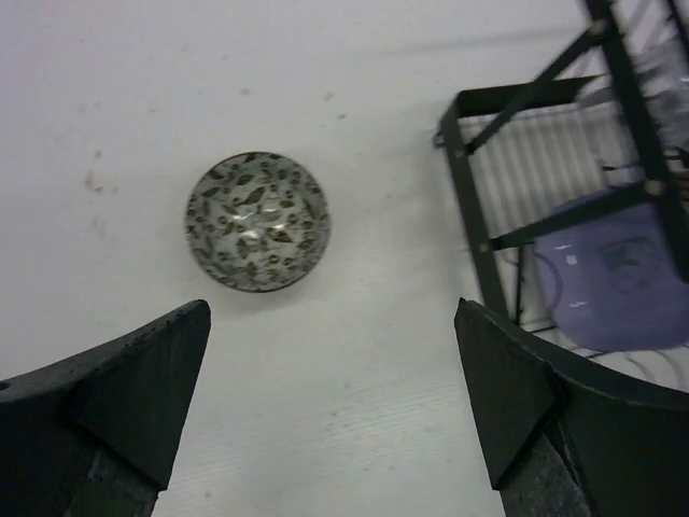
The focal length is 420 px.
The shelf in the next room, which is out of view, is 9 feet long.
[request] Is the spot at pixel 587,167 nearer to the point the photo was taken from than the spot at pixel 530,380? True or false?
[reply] False.
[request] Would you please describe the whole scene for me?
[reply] A round bowl with a dark leaf-like pattern sits on a pale, slightly marked surface. To its right is a black-framed rack holding a purple item and something clear, and the dark jaws of a gripper reach in from the lower corners.
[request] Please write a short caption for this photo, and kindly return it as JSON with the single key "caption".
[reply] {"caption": "A patterned bowl on a pale surface beside a black rack, seen between two gripper jaws"}
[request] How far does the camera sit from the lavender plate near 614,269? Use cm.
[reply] 40.2cm.
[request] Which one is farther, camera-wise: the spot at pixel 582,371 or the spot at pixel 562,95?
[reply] The spot at pixel 562,95.
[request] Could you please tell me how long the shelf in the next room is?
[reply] The shelf in the next room is 9 feet long.
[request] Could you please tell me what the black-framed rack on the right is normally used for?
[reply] It is normally used for holding dishes, often while they drain and dry after washing.
